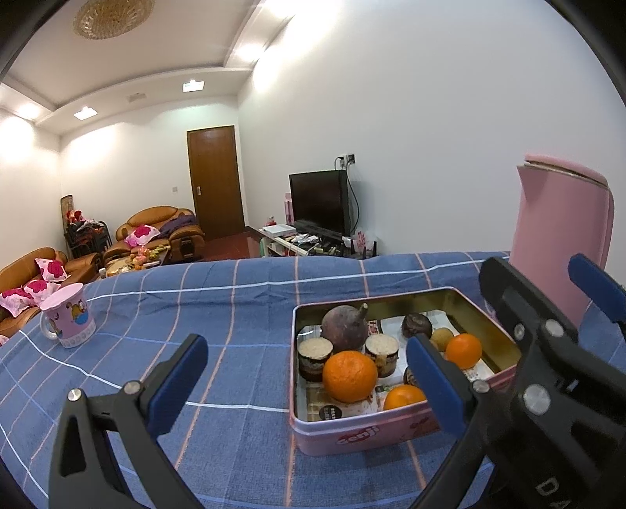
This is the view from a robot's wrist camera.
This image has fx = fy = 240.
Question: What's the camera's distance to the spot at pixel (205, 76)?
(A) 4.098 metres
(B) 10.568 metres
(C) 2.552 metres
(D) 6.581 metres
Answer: C

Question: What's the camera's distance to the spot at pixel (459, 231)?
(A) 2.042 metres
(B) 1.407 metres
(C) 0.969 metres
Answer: C

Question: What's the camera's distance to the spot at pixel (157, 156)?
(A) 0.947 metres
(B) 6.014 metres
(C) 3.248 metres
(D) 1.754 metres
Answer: C

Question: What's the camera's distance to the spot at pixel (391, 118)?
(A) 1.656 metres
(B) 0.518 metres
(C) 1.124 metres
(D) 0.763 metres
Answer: C

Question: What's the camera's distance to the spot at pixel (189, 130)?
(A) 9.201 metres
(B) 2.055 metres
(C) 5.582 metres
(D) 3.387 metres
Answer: D

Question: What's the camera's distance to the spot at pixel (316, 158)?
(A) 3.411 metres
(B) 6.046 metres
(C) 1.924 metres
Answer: C

